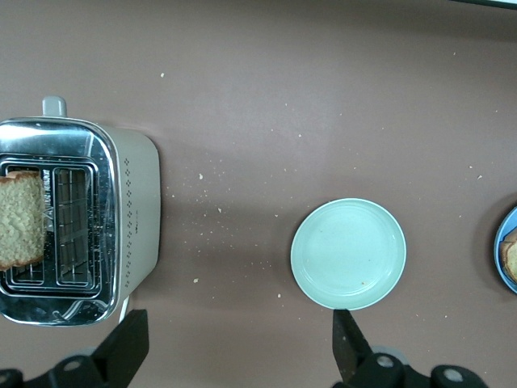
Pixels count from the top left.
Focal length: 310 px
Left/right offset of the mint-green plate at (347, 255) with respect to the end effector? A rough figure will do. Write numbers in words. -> right by six inches
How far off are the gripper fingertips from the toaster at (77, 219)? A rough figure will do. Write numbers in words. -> twelve inches
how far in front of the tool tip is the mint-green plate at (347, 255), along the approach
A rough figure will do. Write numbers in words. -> fifteen inches
